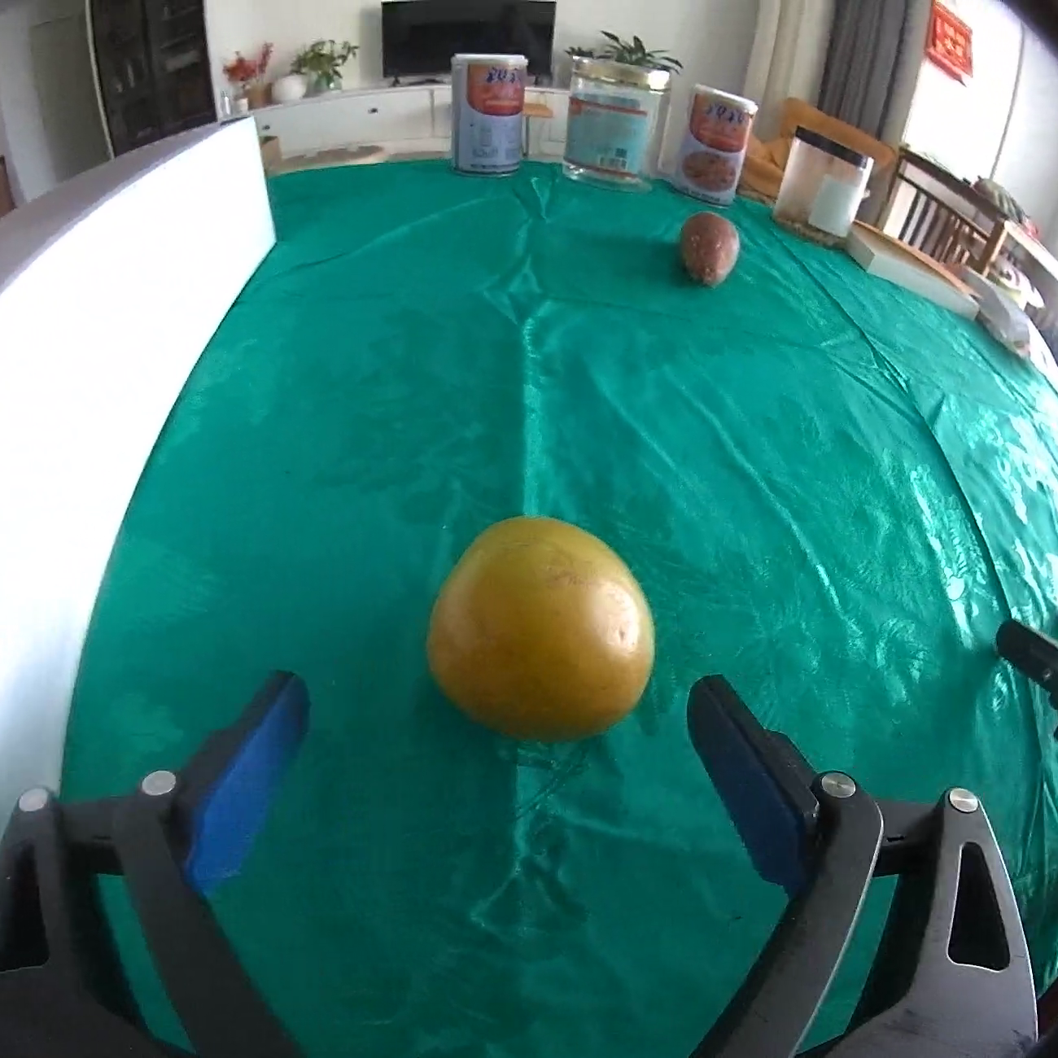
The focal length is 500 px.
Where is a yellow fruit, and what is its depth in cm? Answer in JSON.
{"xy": [540, 627], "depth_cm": 8.2}
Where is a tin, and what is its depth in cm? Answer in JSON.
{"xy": [490, 113], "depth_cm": 27.4}
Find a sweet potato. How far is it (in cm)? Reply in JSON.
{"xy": [706, 247], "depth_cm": 21.4}
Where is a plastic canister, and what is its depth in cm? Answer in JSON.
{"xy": [823, 188], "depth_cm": 27.4}
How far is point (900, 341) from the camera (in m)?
0.235
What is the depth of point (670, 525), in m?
0.141
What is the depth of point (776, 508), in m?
0.147
